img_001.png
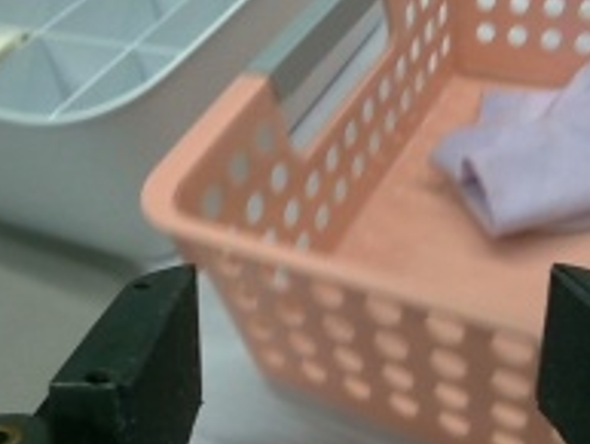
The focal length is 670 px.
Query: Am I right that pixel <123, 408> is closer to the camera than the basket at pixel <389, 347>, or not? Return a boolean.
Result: true
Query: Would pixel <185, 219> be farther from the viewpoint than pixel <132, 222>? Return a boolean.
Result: false
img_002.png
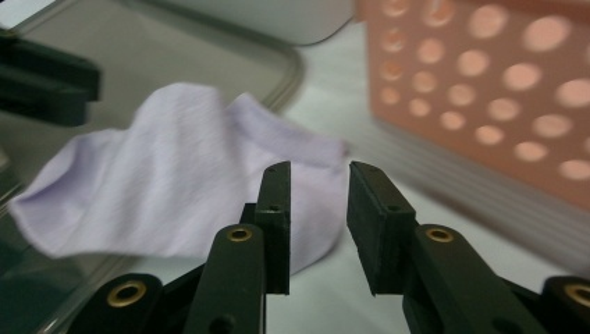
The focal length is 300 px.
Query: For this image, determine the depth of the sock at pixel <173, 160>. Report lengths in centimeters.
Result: 14.8 centimeters
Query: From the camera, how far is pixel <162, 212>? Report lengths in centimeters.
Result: 14.3 centimeters
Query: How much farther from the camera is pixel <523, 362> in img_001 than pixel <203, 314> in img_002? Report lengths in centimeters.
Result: 8.8 centimeters
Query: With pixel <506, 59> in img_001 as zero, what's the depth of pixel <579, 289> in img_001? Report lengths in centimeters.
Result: -22.0 centimeters
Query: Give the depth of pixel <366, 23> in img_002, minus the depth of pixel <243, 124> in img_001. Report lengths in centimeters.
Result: -8.0 centimeters
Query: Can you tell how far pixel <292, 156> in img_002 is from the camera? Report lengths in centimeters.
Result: 16.1 centimeters
